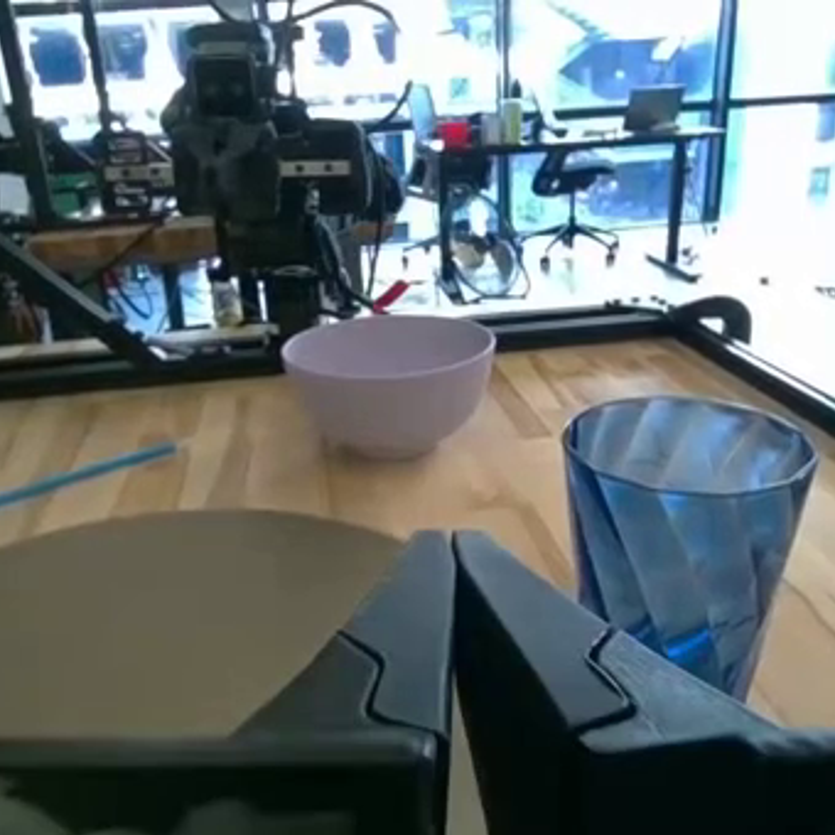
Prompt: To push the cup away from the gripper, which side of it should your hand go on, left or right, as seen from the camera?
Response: Left

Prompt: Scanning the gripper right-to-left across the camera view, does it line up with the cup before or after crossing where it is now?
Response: Before

